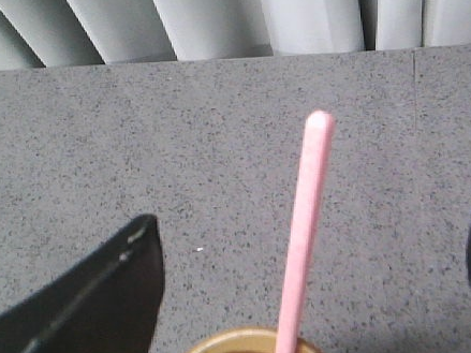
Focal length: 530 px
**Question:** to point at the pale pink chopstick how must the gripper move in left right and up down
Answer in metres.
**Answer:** left: 0.001 / up: 0.008

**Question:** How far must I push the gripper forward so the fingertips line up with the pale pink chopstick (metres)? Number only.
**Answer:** 0.043

